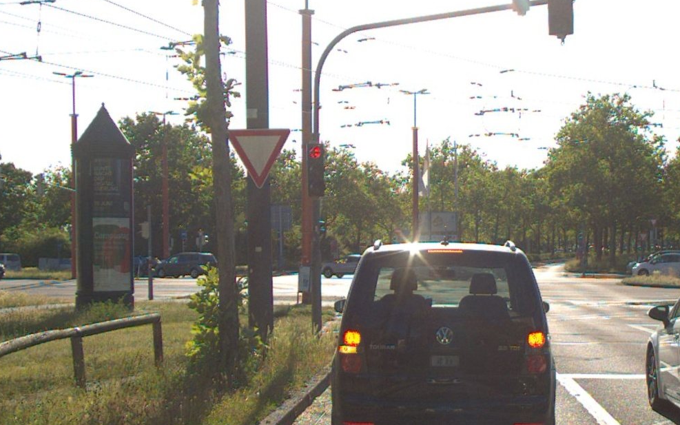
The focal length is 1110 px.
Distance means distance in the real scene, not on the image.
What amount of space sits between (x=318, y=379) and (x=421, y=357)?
502 cm

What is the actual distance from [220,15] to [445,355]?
5.95 m

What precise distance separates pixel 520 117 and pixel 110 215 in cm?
1357

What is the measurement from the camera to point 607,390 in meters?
12.7

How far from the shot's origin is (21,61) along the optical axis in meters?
22.8

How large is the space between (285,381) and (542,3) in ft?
25.9

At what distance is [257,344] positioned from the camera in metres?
12.8

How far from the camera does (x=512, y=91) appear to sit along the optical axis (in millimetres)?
36404

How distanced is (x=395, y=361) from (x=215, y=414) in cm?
210

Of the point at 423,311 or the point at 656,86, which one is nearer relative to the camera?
the point at 423,311

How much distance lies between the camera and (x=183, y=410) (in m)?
9.23

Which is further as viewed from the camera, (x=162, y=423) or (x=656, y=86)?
(x=656, y=86)

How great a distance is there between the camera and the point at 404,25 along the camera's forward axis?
1789 cm

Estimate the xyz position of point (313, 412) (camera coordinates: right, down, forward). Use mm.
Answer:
(-270, 1911, 11166)

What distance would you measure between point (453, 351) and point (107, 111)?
2458cm

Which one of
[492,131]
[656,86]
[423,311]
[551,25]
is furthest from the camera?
[492,131]

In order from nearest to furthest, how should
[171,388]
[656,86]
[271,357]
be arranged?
[171,388] → [271,357] → [656,86]

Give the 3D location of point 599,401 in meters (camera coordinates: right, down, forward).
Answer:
(2.79, 1.94, 11.73)

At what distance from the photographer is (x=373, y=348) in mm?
8025

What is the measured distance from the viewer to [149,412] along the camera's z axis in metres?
9.20

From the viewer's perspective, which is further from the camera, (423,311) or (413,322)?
(423,311)

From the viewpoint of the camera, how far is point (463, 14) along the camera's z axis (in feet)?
57.5

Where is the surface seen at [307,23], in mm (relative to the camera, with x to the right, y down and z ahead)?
(-1142, -6447, 40553)
